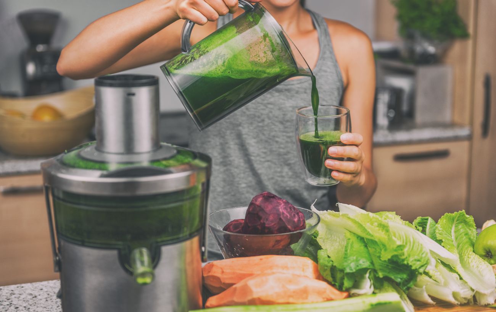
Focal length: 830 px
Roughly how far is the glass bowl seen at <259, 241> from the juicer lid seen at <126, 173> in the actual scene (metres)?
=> 0.26
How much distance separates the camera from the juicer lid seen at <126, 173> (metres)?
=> 1.02
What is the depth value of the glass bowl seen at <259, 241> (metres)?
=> 1.20
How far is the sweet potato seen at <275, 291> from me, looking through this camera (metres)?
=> 1.12
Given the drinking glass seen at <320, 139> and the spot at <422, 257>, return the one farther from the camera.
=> drinking glass seen at <320, 139>
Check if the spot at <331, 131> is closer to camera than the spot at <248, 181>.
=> yes
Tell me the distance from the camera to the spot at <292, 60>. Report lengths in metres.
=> 1.23
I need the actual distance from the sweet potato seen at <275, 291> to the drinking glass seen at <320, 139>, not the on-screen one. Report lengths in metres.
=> 0.30
